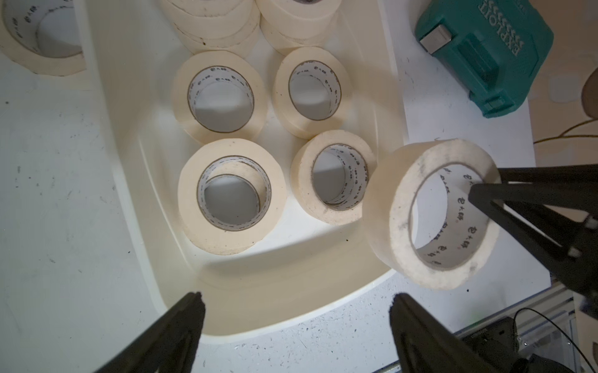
left-right and up-down from the tool axis to the box at column 113, row 145:
Left by 16.7 centimetres and up by 3.3 centimetres
tool tip to the box at column 113, row 145 along axis:
12.1 centimetres
